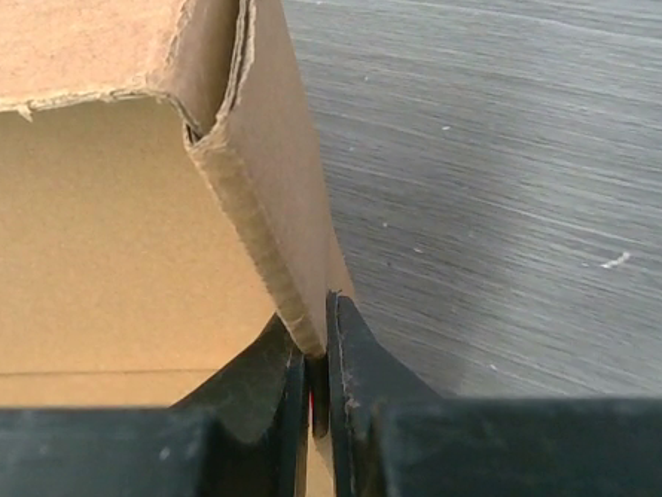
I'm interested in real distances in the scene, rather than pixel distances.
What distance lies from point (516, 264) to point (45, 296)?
20.1 centimetres

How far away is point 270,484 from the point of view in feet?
0.213

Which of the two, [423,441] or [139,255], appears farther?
[139,255]

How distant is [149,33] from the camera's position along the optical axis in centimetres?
7.2

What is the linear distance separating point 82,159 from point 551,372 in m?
0.209

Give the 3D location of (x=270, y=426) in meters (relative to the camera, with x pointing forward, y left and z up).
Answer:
(0.069, 0.007, -0.021)

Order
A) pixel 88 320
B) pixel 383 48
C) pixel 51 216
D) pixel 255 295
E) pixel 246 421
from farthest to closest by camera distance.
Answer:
pixel 383 48 > pixel 88 320 > pixel 255 295 > pixel 51 216 > pixel 246 421

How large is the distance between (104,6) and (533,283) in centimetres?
23.1

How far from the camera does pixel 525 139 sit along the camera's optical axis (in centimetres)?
28.3

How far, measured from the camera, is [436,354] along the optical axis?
0.906 ft

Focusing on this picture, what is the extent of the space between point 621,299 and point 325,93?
18.2 cm

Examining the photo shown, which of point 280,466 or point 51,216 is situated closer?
point 280,466

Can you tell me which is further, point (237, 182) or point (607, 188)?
point (607, 188)

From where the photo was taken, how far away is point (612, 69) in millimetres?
276

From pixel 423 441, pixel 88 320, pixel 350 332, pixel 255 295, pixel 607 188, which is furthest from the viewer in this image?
pixel 607 188

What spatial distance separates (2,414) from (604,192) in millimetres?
276

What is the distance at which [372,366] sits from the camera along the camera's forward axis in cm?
9.5

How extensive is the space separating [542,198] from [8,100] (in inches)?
9.75

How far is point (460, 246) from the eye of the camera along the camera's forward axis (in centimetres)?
28.3

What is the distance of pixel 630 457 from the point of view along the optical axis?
0.108 ft

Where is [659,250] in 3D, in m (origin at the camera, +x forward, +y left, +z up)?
(0.255, -0.143, -0.001)

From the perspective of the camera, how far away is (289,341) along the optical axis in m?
0.109

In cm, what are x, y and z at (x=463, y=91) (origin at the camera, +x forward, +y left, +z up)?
(29.8, -6.8, 8.0)
